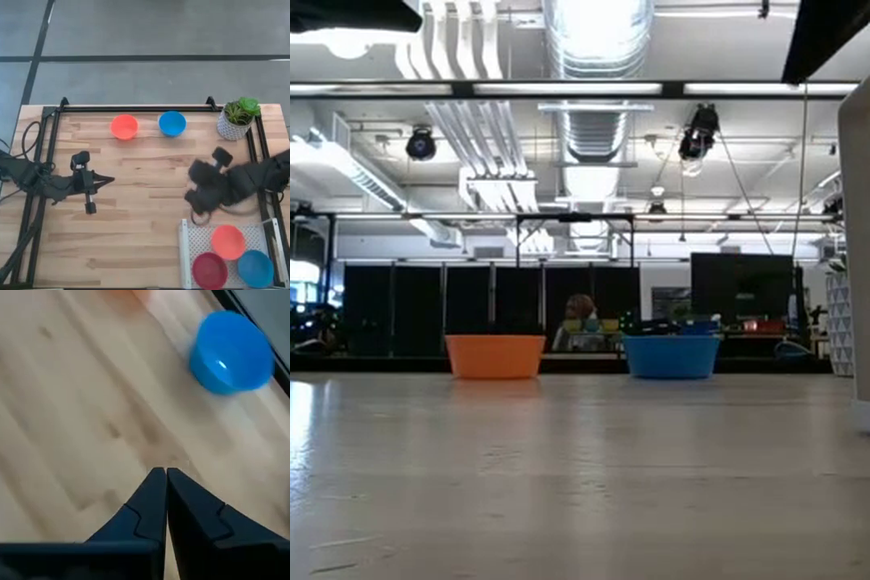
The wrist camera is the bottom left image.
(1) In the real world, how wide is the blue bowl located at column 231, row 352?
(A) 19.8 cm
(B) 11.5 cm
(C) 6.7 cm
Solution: B
